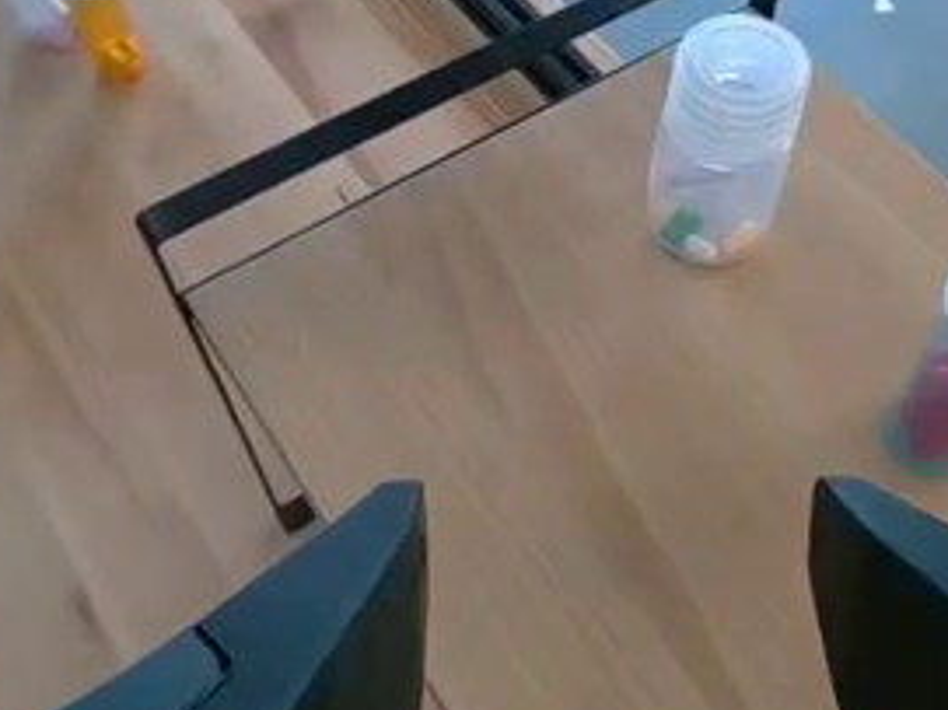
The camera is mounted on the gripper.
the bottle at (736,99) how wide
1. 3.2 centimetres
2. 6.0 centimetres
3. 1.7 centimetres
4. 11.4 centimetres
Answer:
1
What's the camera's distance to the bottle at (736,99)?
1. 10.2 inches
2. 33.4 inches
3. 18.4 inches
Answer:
1
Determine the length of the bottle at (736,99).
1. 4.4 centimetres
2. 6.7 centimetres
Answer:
2
